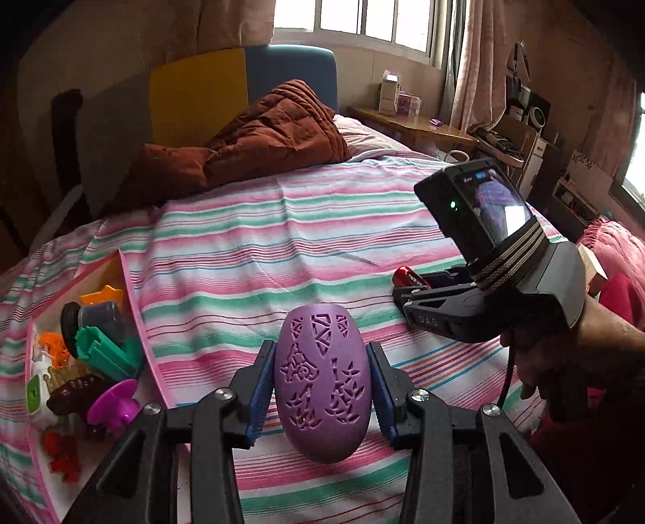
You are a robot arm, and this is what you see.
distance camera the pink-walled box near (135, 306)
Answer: 191 mm
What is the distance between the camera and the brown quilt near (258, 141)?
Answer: 394 mm
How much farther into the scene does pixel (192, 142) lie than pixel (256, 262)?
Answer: 458 mm
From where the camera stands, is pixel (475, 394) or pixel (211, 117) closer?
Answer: pixel (475, 394)
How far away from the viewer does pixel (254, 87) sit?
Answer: 686 mm
